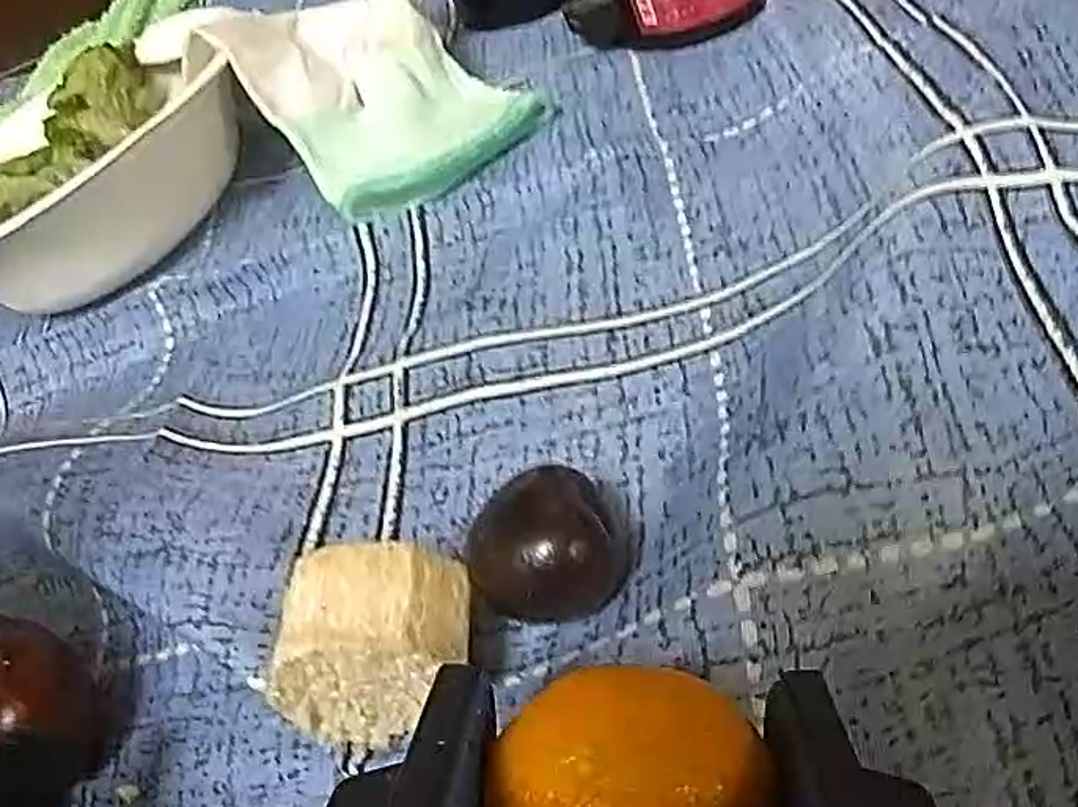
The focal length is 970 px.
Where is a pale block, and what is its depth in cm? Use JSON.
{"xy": [366, 636], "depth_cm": 14.2}
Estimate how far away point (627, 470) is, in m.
0.186
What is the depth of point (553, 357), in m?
0.212
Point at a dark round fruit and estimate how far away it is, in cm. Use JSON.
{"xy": [549, 539], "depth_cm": 15.3}
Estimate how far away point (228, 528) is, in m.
0.188
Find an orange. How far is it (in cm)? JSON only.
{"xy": [630, 803], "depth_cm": 9.6}
